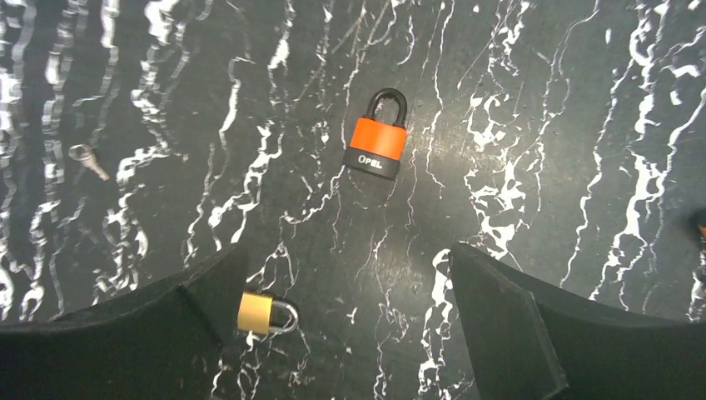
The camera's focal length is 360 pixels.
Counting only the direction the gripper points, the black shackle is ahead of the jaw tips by 183 mm.
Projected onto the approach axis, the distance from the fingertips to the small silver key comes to 195 mm.
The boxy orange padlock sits 156 mm from the gripper's fingertips.
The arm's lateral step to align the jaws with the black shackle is 31 mm to the right.
